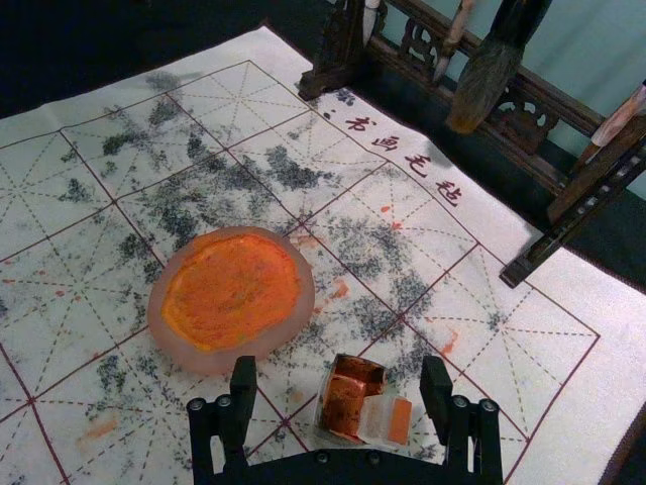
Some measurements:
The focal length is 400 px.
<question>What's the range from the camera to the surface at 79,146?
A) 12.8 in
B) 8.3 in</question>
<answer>A) 12.8 in</answer>
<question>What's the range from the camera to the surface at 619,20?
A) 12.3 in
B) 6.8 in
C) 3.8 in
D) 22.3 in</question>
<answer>A) 12.3 in</answer>
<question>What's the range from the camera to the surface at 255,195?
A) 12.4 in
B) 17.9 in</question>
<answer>A) 12.4 in</answer>
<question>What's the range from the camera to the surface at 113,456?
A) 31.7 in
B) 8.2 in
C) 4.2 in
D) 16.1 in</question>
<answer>B) 8.2 in</answer>
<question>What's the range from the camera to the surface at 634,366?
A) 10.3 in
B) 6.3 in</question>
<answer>A) 10.3 in</answer>
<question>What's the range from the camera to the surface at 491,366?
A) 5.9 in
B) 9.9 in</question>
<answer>B) 9.9 in</answer>
